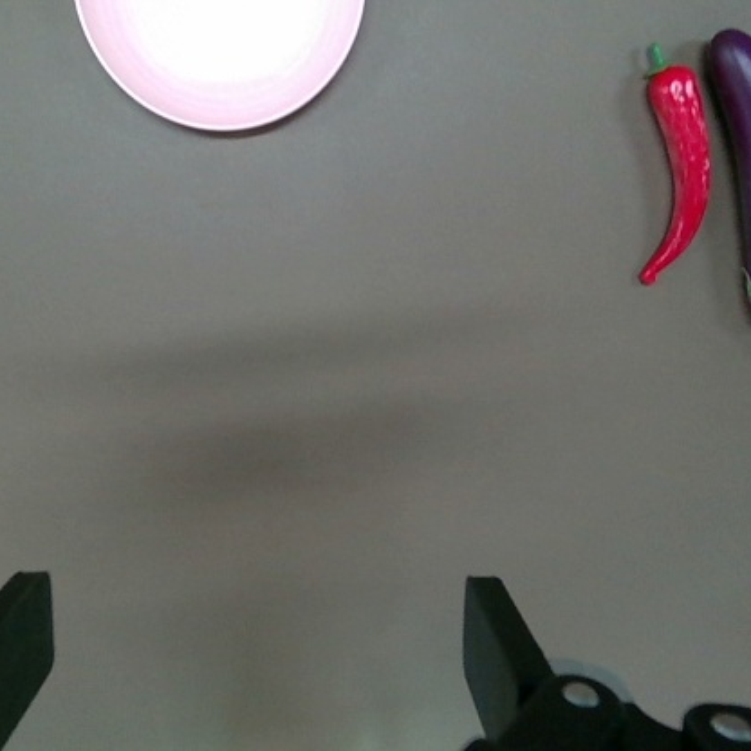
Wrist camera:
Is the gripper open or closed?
The gripper is open.
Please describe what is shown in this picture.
The picture shows a grey surface with part of a pink plate at the top left, a red chili pepper and part of a purple eggplant at the right, and black gripper fingers at the bottom.
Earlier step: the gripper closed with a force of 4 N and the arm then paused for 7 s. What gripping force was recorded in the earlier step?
The recorded gripping force was 4 N.
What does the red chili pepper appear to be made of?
Its glossy, smooth surface suggests that it may be made of plastic.
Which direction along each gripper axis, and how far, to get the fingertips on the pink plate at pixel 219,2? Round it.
Left 0.05 m, up 0.26 m and forward 0.35 m
